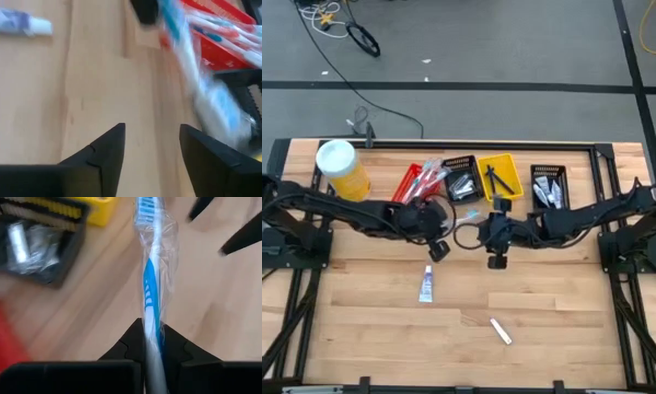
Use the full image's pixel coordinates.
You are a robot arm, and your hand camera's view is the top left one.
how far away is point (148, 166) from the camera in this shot around 21 centimeters
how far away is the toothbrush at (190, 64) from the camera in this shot around 12 centimeters
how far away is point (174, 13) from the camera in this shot around 12 centimeters
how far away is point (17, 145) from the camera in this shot around 17 centimeters
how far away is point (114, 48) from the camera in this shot around 25 centimeters
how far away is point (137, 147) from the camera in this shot around 21 centimeters
